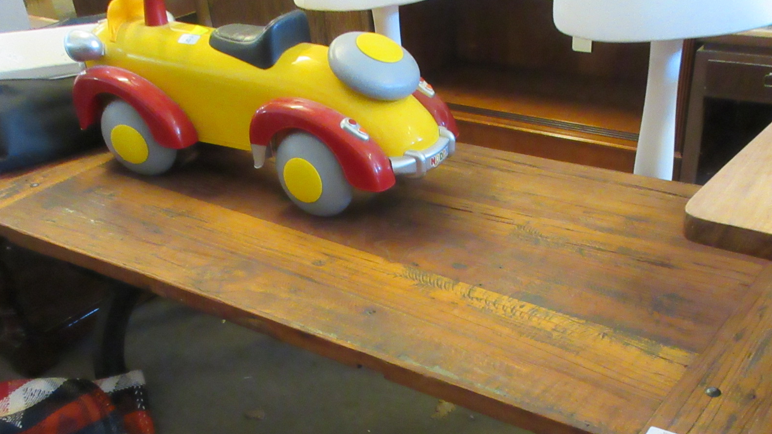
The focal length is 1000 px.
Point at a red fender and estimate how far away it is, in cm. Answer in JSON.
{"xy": [331, 134], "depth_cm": 168.4}
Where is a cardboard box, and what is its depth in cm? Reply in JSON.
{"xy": [18, 55], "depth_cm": 222.7}
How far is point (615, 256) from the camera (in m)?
1.629
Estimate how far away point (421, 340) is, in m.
1.474
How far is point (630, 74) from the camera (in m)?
3.027
